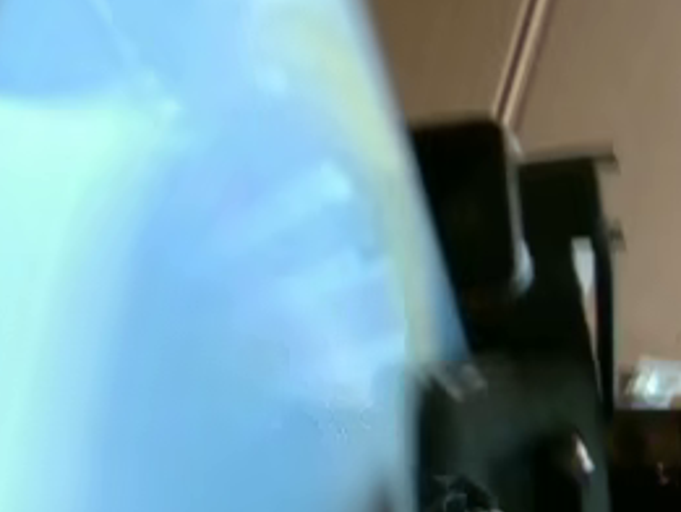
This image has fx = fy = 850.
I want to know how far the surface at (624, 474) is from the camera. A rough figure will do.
0.18 meters
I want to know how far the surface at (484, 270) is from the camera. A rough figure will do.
0.20 meters
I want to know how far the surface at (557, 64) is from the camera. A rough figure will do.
0.88 meters
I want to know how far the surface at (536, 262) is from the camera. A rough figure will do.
0.20 meters
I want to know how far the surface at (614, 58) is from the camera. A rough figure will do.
0.88 meters
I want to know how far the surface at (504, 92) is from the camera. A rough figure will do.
0.90 meters
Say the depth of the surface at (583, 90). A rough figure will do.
0.90 meters
